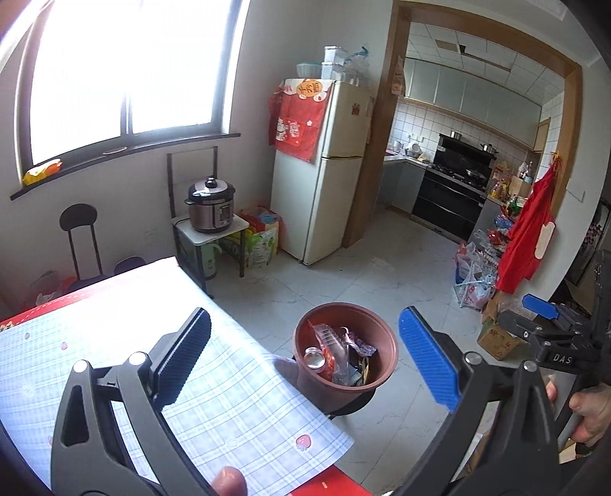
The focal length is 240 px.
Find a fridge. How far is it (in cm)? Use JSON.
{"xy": [312, 193], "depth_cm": 157.1}
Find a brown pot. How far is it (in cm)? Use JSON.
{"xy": [329, 396], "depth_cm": 47.2}
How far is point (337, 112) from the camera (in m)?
1.26
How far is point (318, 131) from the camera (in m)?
1.36
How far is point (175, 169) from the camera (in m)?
1.26
